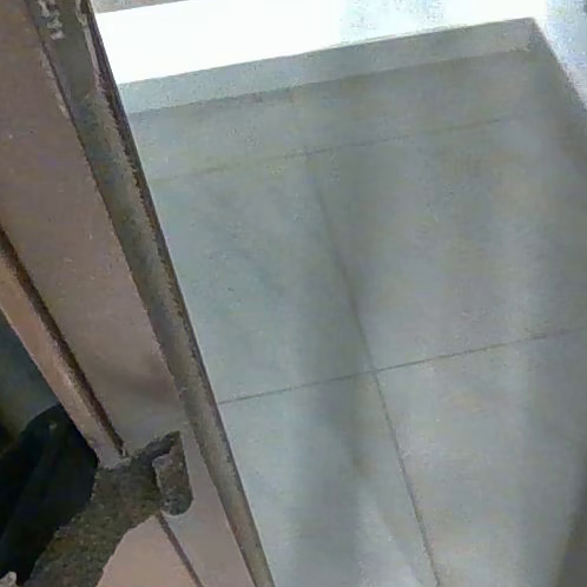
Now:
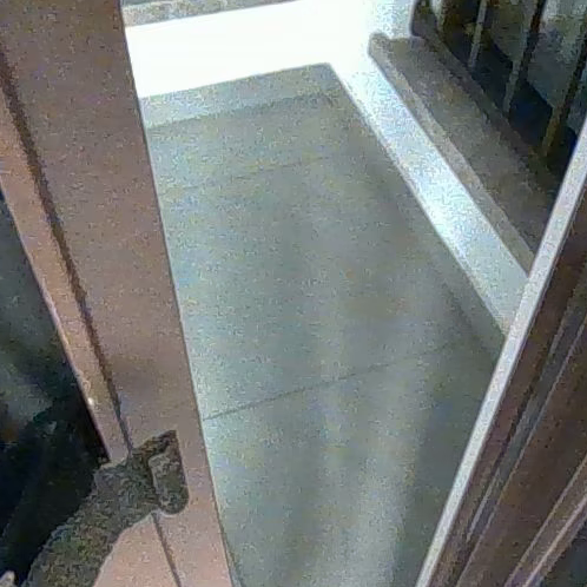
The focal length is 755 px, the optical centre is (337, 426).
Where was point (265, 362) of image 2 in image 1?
[449, 319]
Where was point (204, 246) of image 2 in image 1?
[391, 201]
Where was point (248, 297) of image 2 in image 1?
[433, 253]
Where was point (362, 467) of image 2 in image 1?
[543, 430]
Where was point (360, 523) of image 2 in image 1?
[539, 485]
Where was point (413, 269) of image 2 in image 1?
out of view
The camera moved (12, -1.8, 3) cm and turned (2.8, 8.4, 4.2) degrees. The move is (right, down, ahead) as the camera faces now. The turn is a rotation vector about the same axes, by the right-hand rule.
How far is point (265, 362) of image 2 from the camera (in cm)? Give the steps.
Match in image 1: (449, 319)
Lens distortion: small
Corrected for the turn = (449, 319) rotated by (-2.8, -8.4, -4.2) degrees = (331, 354)
Parallax in x = 331 - 265 = 66 px
Pixels from centre = 331 - 337 = -6 px
Depth = (focal length · move right - pixels from centre · move ahead) / parallax = (755 · 12 - (-6) · 3) / 66 = (9060 - (-18)) / 66 = 9078 / 66 = 137.5 cm
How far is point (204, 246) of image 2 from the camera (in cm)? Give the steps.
Match in image 1: (391, 201)
Lens distortion: small
Corrected for the turn = (391, 201) rotated by (-2.8, -8.4, -4.2) degrees = (265, 241)
Parallax in x = 265 - 204 = 61 px
Pixels from centre = 265 - 337 = -72 px
Depth = (focal length · move right - pixels from centre · move ahead) / parallax = (755 · 12 - (-72) · 3) / 61 = (9060 - (-216)) / 61 = 9276 / 61 = 152.1 cm
